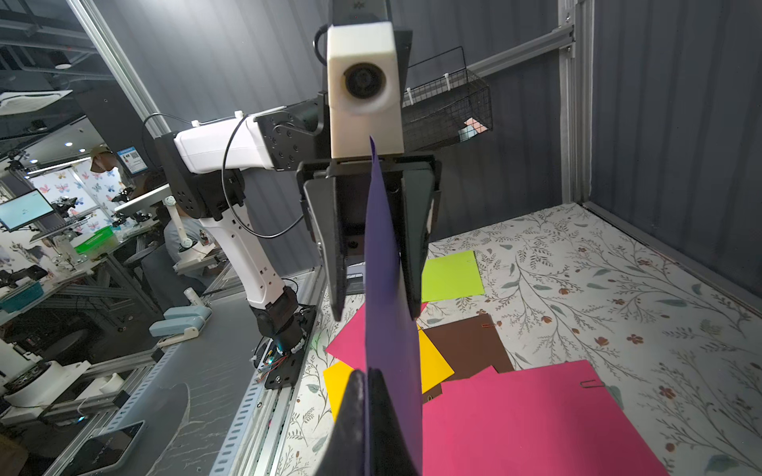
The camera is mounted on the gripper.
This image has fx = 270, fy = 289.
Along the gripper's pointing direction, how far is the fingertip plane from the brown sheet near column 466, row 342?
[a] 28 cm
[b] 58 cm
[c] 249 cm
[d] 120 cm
[a]
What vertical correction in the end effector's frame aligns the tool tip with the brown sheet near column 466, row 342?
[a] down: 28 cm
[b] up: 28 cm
[a]
